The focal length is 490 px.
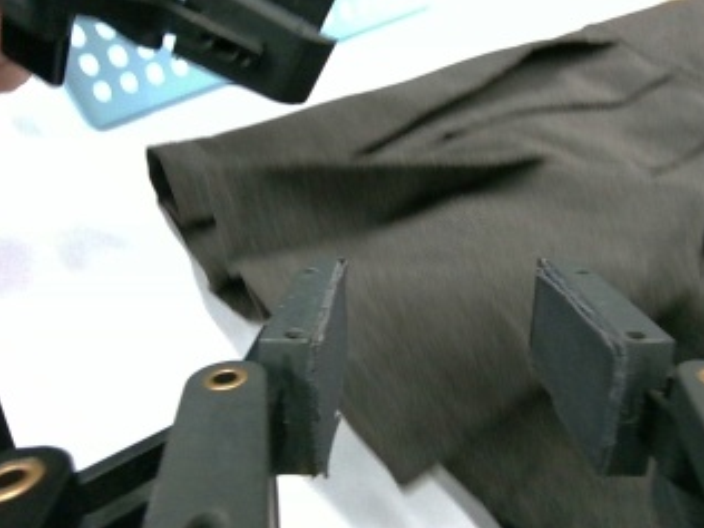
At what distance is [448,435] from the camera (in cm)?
15.4

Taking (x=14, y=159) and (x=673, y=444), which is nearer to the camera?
(x=673, y=444)

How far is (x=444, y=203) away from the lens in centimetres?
21.2

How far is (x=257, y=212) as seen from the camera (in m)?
0.215

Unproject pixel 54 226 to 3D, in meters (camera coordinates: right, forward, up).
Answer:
(-0.143, 0.247, 0.018)

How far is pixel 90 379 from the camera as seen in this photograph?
192mm

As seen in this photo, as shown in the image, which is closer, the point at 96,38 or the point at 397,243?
the point at 397,243

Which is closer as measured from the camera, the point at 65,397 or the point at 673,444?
the point at 673,444

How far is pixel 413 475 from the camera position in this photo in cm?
15.1

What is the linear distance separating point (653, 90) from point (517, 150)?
108mm

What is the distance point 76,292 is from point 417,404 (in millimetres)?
156

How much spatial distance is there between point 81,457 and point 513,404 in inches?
5.79

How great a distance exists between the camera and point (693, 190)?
186 millimetres

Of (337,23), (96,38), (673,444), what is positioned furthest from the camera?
(337,23)

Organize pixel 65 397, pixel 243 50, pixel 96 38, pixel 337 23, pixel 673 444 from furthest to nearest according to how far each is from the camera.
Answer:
pixel 337 23 → pixel 96 38 → pixel 65 397 → pixel 243 50 → pixel 673 444

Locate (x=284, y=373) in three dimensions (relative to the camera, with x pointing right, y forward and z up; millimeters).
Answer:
(-10, 72, -16)

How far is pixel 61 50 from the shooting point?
15.5 centimetres

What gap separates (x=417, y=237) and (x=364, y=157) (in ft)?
0.211

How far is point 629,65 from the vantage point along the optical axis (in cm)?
26.8

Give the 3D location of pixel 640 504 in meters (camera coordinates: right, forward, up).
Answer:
(0.085, 0.135, -0.071)

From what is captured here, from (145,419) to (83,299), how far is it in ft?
0.224

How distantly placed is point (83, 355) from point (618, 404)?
195 mm

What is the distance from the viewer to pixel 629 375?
6.7 cm
